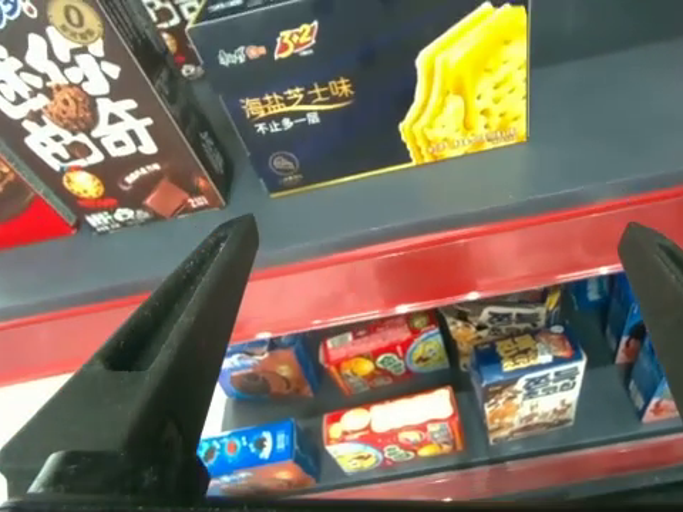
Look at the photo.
Question: What is the depth of the navy cracker box at (370,87) relative to the orange box at (380,434), as seen from the camera: closer or farther?
Answer: closer

Question: Looking at the picture, is the orange box at (380,434) down or up from the navy cracker box at (370,87)? Just say which.
Answer: down

